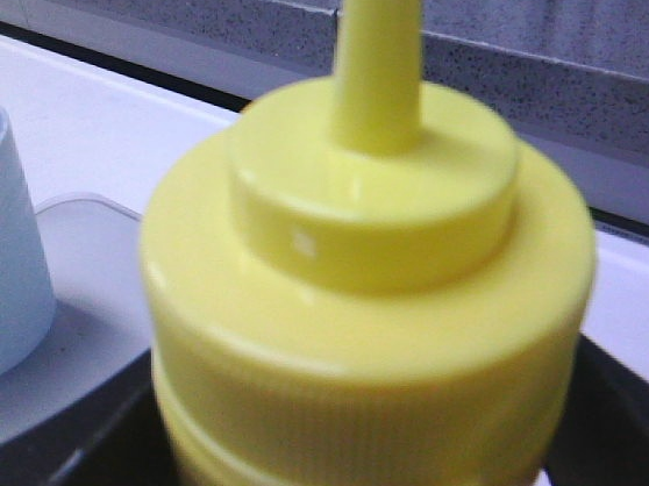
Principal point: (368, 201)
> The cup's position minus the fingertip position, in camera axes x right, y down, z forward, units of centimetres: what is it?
(-12.2, 0.1, 8.5)
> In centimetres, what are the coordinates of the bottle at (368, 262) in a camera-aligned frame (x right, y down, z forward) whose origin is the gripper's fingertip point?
(-0.3, -2.6, -5.6)
